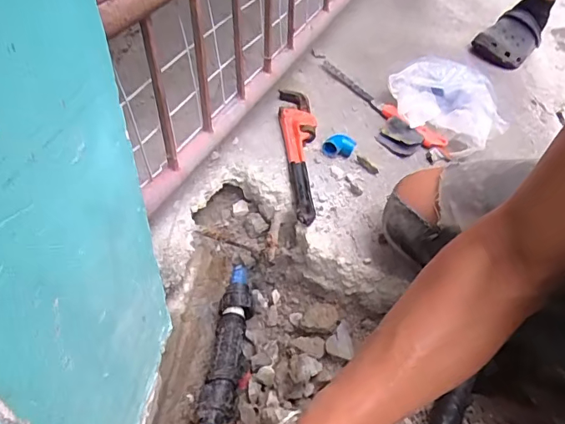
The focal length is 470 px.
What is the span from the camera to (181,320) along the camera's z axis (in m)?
0.566

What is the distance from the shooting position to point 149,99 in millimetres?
635

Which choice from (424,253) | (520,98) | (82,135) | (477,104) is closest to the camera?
(82,135)

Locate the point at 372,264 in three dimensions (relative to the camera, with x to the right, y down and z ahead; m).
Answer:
(0.115, 0.067, 0.601)

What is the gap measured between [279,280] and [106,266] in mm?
367

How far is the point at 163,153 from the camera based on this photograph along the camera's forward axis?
2.095 feet

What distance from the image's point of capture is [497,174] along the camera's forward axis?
0.508 m

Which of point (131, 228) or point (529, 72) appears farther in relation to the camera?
point (529, 72)

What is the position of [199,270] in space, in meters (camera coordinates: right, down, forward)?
(-0.104, 0.073, 0.603)

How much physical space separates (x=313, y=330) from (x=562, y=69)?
37.60 inches

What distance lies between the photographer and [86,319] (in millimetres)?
283

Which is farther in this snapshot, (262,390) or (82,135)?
(262,390)

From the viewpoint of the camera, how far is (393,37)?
1052 millimetres

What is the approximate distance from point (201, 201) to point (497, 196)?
0.353m

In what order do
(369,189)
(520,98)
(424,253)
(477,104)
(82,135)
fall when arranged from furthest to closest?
(520,98)
(477,104)
(369,189)
(424,253)
(82,135)

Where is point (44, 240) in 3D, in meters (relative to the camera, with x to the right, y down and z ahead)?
(-0.111, 0.013, 0.227)

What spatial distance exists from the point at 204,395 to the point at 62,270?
1.014 feet

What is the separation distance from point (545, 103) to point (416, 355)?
870 mm

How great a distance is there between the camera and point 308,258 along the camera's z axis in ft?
2.024

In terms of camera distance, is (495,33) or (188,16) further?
(495,33)

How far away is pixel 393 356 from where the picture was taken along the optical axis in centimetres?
36.6

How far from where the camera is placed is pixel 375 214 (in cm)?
66.3

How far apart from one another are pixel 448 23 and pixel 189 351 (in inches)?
38.76
